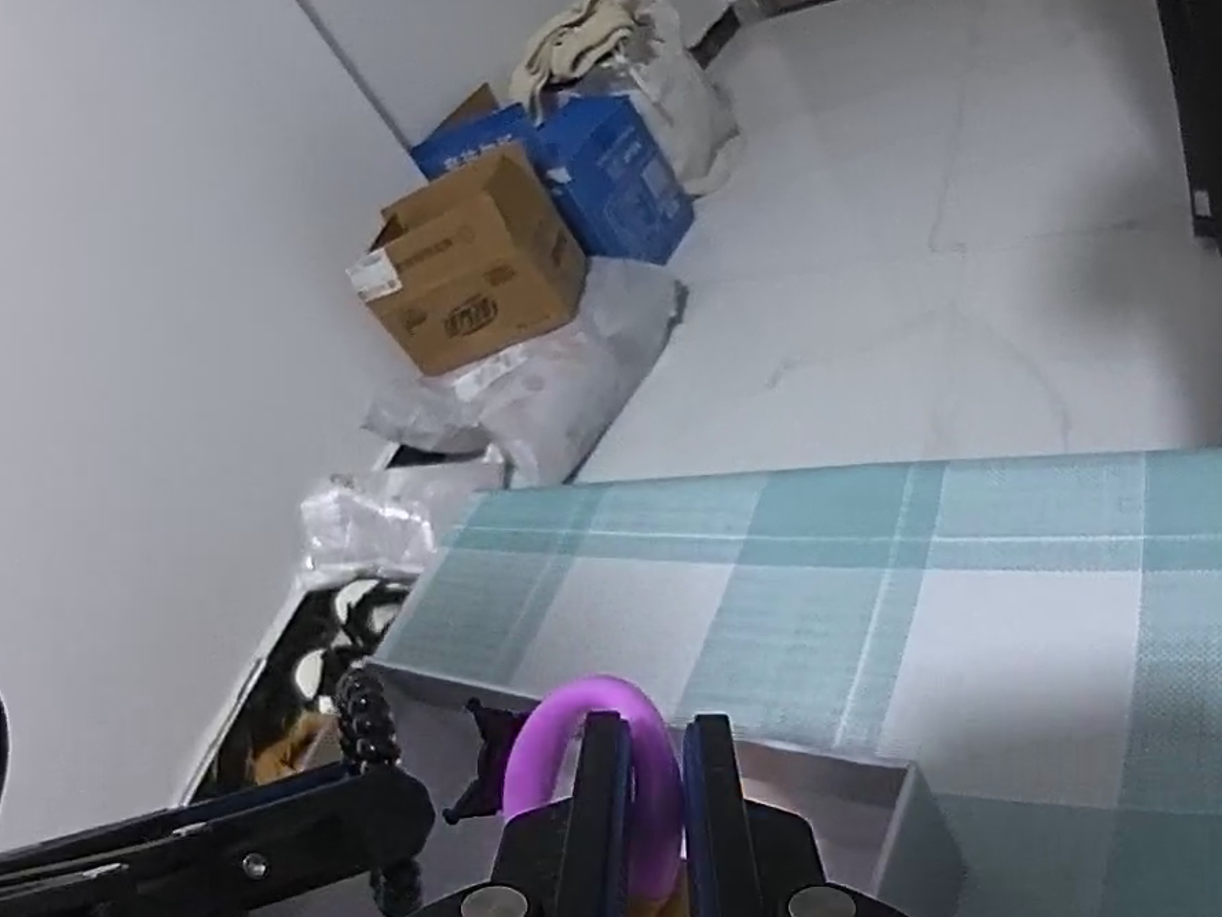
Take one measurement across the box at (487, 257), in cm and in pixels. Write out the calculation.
Physical size ~ 29.0 cm
Opposite edges: (379, 320), (559, 217)
Size in pixels = sqrt((559 - 379)**2 + (320 - 217)**2) = 207 px
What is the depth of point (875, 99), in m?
1.473
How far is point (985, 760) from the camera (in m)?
0.209
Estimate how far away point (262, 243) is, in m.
1.045
